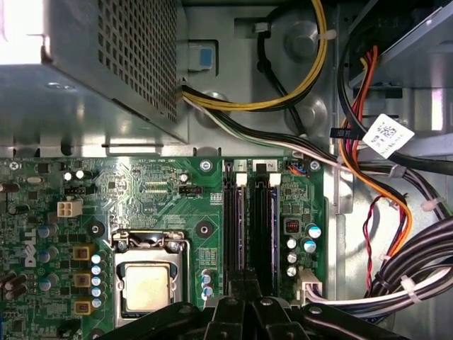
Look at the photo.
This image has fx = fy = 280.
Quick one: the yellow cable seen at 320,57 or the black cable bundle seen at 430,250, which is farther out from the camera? The yellow cable.
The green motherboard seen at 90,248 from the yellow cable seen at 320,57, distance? Approx. 18.4cm.
